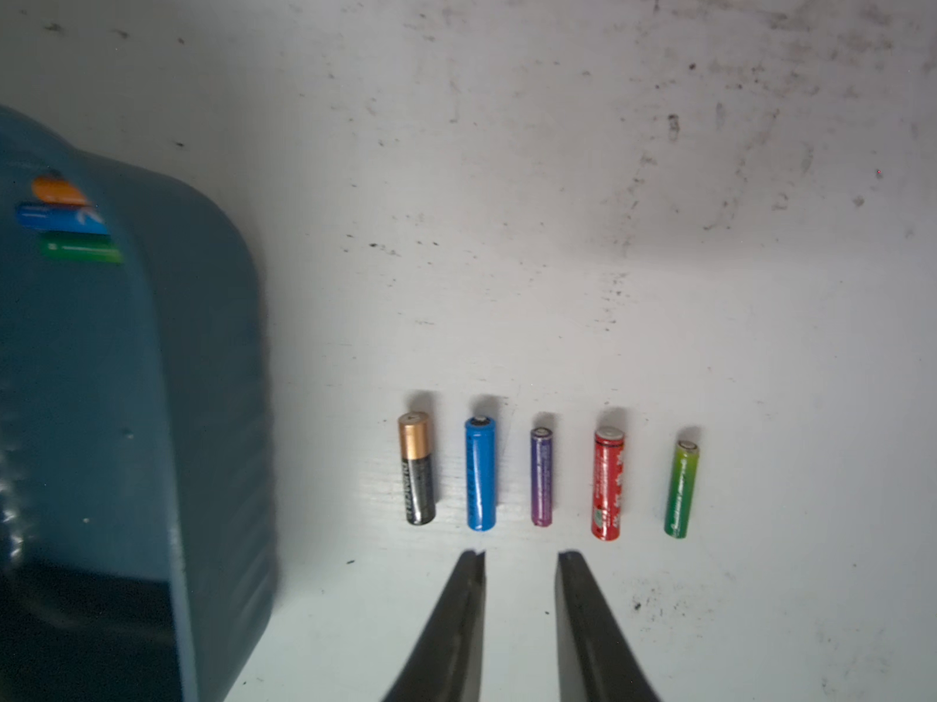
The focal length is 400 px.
> Are the gripper and the red battery at column 608, row 437 aligned to within 0.02 m? Format: JSON
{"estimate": false}
> How far is it from the fingertips to the green battery at column 686, row 457? Report lengths in metres. Format: JSON
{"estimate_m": 0.112}
> What lateral offset separates the purple battery at column 541, row 434 from the gripper's fingertips? Report lengths in metres. Format: JSON Use signs: + is right.
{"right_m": 0.014}
> What depth would a depth sensor at the camera report for the slim blue battery at column 479, row 425? Report lengths in metres. Format: JSON
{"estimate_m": 0.174}
> How much further along its pointing direction must the tool tip go to reach the level of the dark teal storage box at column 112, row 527? Report lengths in metres. Format: JSON
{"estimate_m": 0.076}
> What forward advance puts the fingertips level with the purple battery at column 541, row 434? Report lengths in metres. Format: JSON
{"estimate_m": 0.079}
